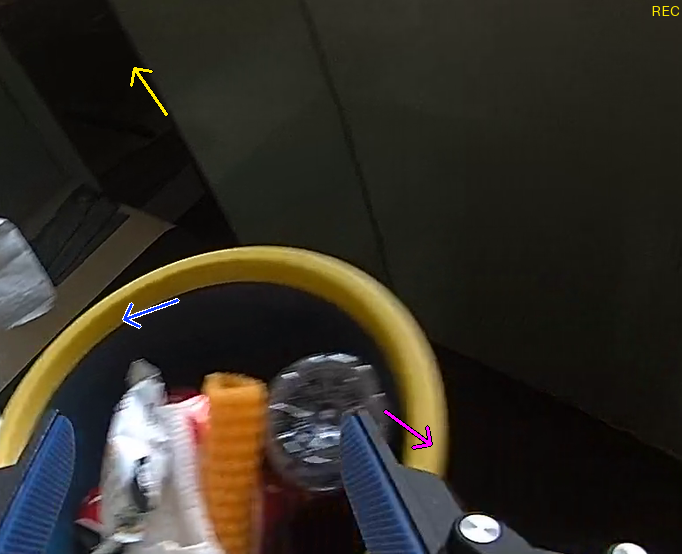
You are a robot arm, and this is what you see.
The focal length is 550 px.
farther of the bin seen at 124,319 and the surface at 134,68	surface at 134,68
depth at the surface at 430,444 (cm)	19.8
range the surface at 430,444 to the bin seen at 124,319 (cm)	19.4
